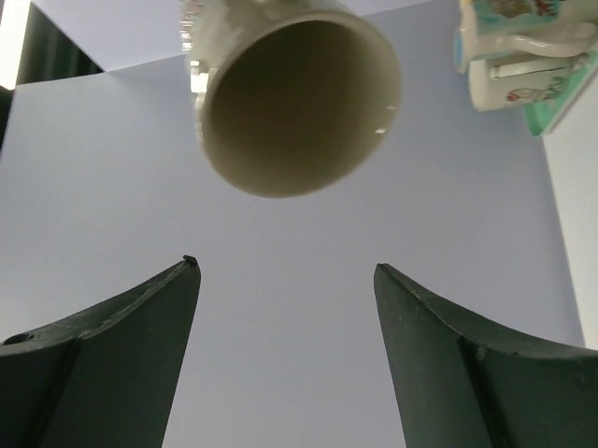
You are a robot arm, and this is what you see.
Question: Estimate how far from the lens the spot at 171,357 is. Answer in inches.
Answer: 4.7 in

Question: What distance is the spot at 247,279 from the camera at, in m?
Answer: 0.702 m

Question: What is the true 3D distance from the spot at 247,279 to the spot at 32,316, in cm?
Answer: 46.7 cm

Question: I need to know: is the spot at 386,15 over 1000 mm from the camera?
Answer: no

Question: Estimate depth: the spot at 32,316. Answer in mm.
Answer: 755 mm

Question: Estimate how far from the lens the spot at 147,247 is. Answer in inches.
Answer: 29.3 in

